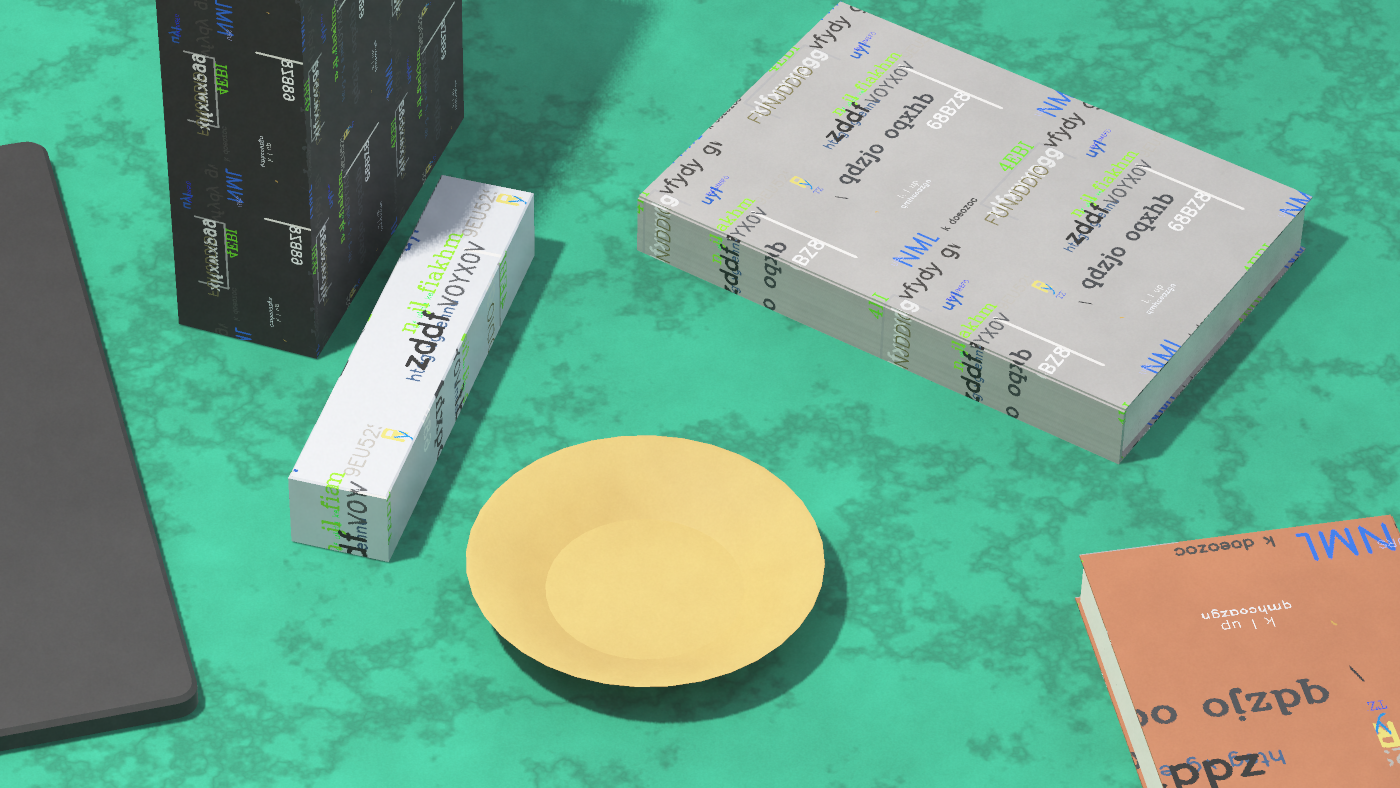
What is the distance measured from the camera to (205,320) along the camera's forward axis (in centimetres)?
208.9

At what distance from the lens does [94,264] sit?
2.124 metres

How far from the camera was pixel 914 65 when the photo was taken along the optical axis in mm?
2185

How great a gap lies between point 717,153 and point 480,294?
14.1cm

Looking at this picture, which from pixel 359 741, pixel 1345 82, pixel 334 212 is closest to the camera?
pixel 359 741

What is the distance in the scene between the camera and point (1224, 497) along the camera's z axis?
79.94 inches

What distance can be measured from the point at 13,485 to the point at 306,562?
0.123 meters

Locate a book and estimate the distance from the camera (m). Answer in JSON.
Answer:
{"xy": [975, 229], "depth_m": 2.105}

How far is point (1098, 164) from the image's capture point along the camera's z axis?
2138 mm

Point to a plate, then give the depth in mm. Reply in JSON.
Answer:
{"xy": [645, 561], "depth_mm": 1992}

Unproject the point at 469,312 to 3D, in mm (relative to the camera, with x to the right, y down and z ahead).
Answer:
(-95, -34, 2051)

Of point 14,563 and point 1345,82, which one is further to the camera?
point 1345,82

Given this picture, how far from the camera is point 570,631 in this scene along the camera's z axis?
1.962 metres

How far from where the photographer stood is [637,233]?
2130 mm

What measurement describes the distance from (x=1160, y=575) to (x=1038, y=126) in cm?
27.2

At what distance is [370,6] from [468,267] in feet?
0.386

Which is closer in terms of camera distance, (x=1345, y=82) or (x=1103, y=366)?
(x=1103, y=366)

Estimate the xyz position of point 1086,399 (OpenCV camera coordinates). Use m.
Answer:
(0.157, 0.002, 2.032)

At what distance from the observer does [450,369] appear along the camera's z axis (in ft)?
6.655
